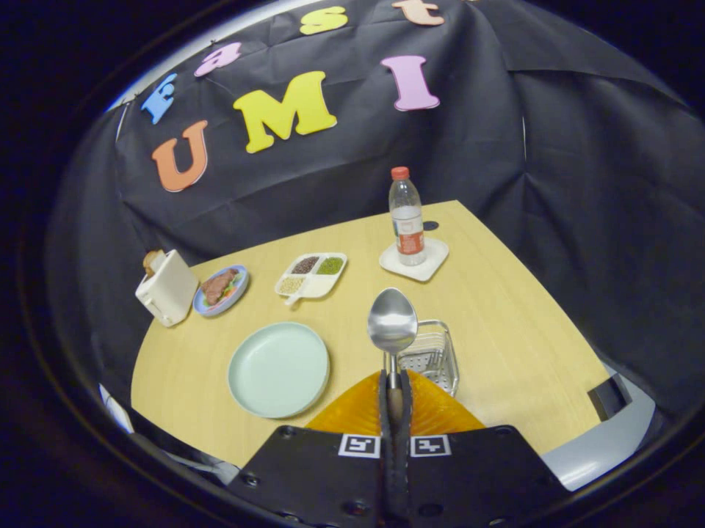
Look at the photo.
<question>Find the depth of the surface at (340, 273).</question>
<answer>22.1 inches</answer>
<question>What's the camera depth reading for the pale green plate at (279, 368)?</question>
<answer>13.9 inches</answer>
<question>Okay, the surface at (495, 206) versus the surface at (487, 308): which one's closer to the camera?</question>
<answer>The surface at (487, 308)</answer>
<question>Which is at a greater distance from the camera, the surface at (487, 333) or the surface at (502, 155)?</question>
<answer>The surface at (502, 155)</answer>
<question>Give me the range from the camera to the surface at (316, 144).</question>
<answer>30.2 inches</answer>
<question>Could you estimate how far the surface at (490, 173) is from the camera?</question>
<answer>30.3 inches</answer>
